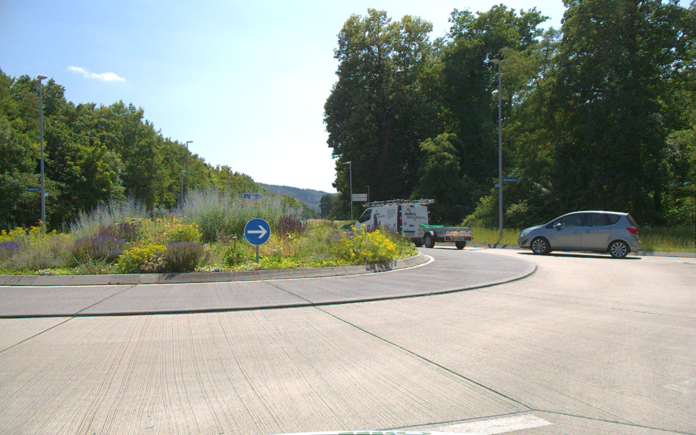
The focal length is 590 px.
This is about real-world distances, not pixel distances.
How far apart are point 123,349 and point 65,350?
24.2 inches

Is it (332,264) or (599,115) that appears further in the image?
(599,115)

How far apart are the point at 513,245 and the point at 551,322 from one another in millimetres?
19846

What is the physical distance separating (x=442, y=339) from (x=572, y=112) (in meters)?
33.2

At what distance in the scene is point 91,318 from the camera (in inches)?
325

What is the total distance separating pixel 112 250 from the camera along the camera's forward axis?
12.7 metres

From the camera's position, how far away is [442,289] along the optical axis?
1050 centimetres

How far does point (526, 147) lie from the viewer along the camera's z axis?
44.9 metres

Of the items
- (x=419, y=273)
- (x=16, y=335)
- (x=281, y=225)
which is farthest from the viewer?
(x=281, y=225)

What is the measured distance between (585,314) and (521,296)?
1.62 m

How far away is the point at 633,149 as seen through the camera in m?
35.5

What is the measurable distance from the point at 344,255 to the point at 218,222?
4274 millimetres

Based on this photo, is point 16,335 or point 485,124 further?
point 485,124

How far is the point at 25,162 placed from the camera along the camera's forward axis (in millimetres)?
48483

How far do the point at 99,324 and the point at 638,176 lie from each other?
110 feet

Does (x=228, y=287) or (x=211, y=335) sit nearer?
(x=211, y=335)

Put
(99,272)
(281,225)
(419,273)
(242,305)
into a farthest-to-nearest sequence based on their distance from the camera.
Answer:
1. (281,225)
2. (419,273)
3. (99,272)
4. (242,305)

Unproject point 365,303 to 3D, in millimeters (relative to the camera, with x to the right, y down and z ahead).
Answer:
(186, 1356, 9240)

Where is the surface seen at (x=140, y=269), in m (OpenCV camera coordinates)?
(-4.37, 1.08, 12.01)

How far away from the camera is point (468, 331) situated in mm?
7381

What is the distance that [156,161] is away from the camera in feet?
237

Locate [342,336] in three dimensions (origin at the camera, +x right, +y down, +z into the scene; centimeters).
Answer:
(-14, 144, 719)

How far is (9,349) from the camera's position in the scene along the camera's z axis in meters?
6.36
